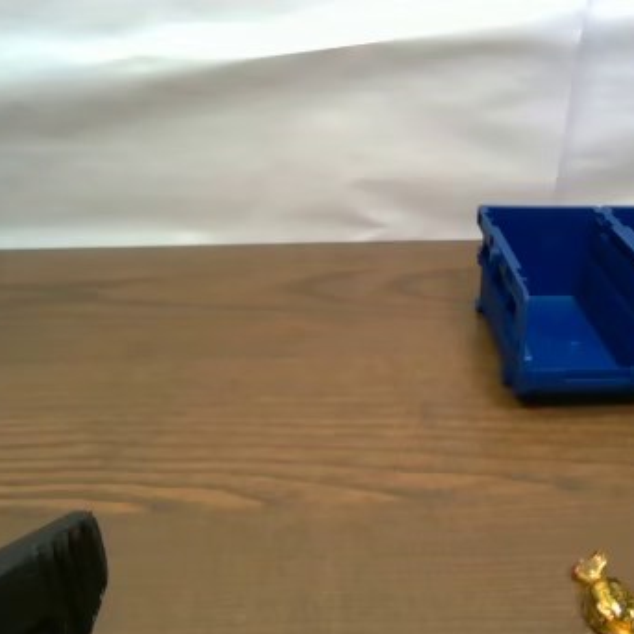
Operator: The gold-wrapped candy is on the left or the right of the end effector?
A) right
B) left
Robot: A
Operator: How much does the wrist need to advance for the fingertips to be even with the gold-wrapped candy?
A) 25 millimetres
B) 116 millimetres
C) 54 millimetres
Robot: B
